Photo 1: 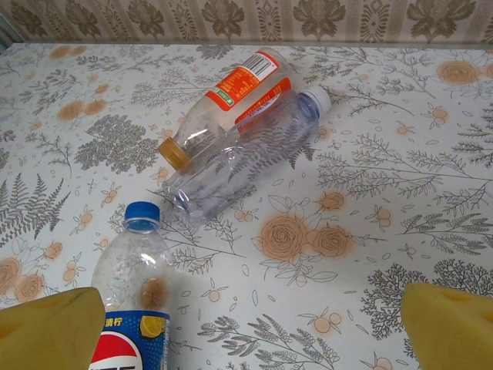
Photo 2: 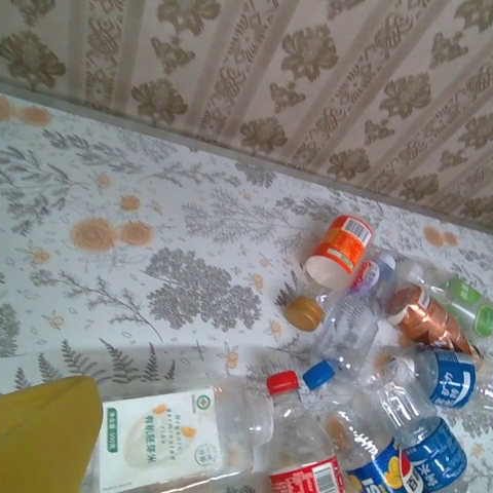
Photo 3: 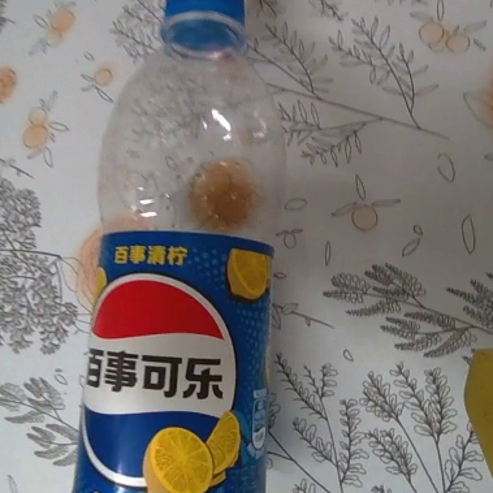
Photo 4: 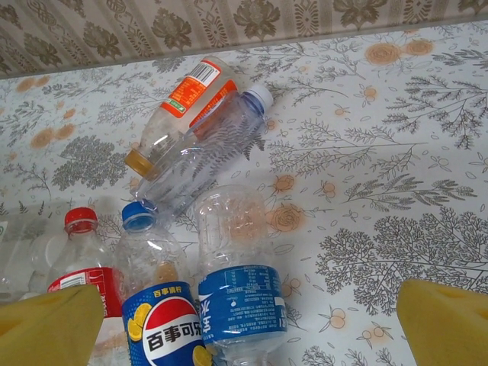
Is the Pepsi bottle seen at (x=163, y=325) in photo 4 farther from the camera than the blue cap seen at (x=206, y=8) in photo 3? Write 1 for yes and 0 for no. 1
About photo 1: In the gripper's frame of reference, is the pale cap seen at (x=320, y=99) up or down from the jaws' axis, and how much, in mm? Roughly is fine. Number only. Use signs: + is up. 24
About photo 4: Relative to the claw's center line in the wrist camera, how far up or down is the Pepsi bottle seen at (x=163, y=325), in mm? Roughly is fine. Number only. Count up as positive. -112
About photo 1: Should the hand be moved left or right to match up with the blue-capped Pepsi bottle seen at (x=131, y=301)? left
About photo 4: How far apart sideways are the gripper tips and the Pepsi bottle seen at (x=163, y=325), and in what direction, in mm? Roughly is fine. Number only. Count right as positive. -60
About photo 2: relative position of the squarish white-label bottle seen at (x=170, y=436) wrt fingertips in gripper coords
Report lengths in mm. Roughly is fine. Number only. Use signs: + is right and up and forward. [-94, -190, 139]
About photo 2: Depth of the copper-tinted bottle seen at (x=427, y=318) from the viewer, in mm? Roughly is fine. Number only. 477
